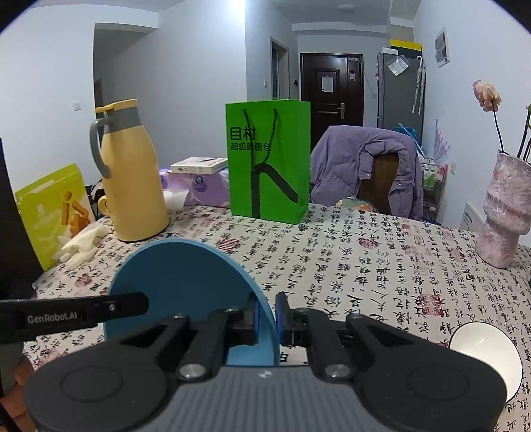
- the green paper bag near column 268, row 134 width estimate: 187 mm
